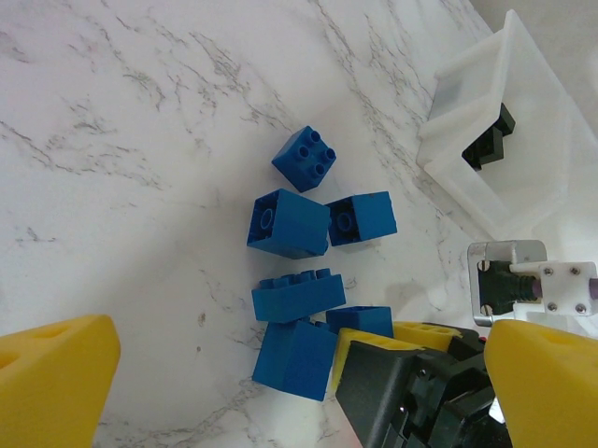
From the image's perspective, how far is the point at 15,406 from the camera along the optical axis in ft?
0.201

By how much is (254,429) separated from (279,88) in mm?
227

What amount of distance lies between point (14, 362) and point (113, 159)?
0.146 meters

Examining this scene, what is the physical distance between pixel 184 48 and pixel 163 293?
0.497 ft

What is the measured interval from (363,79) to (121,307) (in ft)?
0.869

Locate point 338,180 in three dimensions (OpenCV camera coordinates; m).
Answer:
(0.032, -0.033, 0.285)

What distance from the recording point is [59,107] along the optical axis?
183 mm

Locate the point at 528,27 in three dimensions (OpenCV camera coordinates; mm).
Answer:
(319, -270, 501)

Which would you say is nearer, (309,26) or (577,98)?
(309,26)

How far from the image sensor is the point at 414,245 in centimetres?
32.5

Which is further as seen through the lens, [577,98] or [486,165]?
[577,98]

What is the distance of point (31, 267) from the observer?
0.166 metres

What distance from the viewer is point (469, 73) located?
0.353 m

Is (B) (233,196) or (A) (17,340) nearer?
(A) (17,340)

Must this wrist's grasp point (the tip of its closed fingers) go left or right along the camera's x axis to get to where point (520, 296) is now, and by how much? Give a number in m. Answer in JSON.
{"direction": "right", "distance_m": 0.096}

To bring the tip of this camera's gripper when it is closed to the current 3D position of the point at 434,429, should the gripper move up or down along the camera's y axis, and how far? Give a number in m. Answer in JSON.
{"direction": "down", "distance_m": 0.058}

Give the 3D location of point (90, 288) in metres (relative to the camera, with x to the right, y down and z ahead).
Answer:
(-0.102, 0.033, 0.178)

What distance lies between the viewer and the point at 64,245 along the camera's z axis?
175 mm

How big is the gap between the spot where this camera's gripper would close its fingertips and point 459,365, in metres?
0.115

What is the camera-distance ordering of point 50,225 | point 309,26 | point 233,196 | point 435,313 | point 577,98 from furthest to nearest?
point 577,98, point 435,313, point 309,26, point 233,196, point 50,225

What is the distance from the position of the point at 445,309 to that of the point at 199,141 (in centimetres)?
26.0

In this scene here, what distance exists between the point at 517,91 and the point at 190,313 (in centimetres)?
40.7

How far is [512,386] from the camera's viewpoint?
0.087m

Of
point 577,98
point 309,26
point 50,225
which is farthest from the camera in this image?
point 577,98

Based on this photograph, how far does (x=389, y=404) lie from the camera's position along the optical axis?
0.177 metres

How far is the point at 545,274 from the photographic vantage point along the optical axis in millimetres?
158

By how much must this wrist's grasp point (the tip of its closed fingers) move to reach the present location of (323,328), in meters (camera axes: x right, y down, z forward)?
(0.015, 0.034, 0.124)
